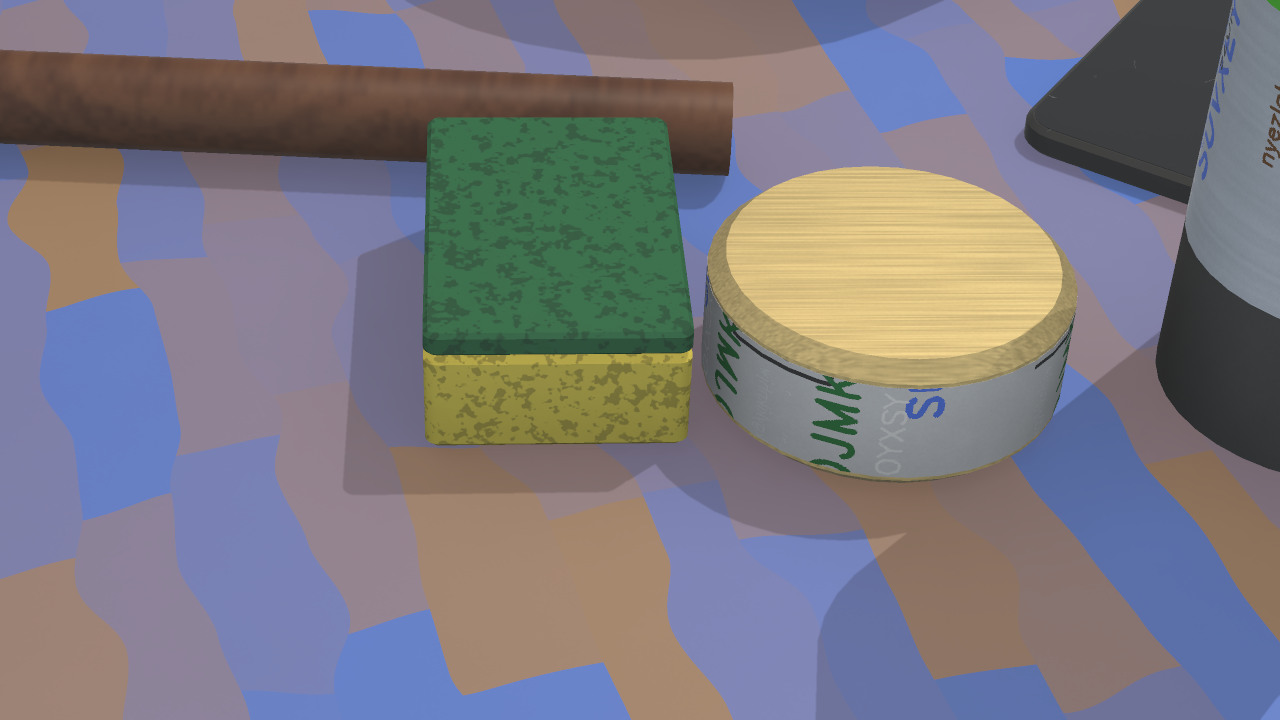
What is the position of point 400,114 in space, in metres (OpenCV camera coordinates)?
(-0.062, -0.064, 0.591)

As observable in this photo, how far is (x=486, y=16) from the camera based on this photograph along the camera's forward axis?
67.4 cm

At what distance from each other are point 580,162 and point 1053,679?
0.17 meters

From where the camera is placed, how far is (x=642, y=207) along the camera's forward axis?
53.7 cm

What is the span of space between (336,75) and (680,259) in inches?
4.96

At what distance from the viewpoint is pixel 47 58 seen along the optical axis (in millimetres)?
596

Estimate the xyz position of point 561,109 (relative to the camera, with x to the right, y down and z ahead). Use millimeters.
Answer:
(-20, -65, 591)

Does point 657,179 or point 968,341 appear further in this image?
point 657,179

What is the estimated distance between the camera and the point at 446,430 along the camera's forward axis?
0.51 m

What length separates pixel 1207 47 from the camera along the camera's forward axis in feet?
2.16

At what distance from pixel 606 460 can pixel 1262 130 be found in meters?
0.16

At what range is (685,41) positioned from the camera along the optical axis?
0.67m

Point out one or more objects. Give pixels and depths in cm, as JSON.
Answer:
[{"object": "can", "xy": [887, 323], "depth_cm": 50.0}]

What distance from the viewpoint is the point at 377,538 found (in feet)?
1.61

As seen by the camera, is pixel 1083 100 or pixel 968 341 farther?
pixel 1083 100

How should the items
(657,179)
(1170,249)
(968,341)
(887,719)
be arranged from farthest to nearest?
(1170,249)
(657,179)
(968,341)
(887,719)

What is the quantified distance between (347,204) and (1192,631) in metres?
0.24

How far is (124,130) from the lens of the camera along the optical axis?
594mm
